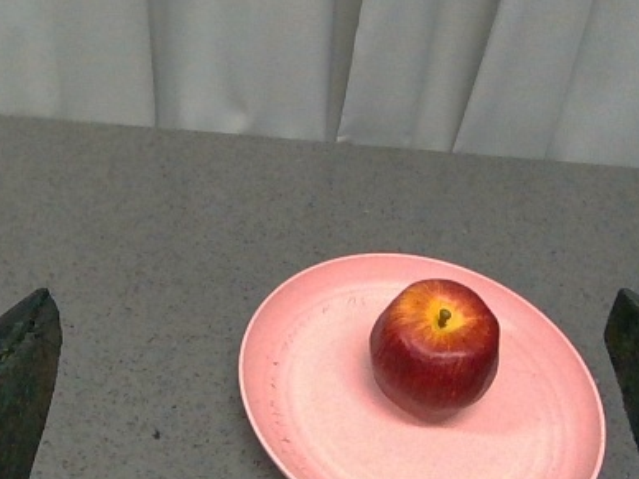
Question: Depth check: which is nearer the camera, pixel (396,257) or pixel (145,137)?
(1) pixel (145,137)
(2) pixel (396,257)
Answer: 2

Question: Tell me the distance from the camera to pixel (37,262).
(1) 0.296 m
(2) 0.168 m
(3) 0.521 m
(4) 0.095 m
Answer: 3

Question: How far do you reckon pixel (56,206) is from pixel (396,257)?
(1) 1.431 m
(2) 3.081 m
(3) 0.309 m
(4) 0.665 m
Answer: 3

Question: Find the distance between pixel (241,10) and the camera.
(1) 0.645 m
(2) 0.922 m
(3) 1.880 m
(4) 1.317 m
Answer: 1

Question: Depth reading at pixel (56,206)?
(1) 0.584 m
(2) 0.172 m
(3) 1.076 m
(4) 0.317 m
Answer: 1

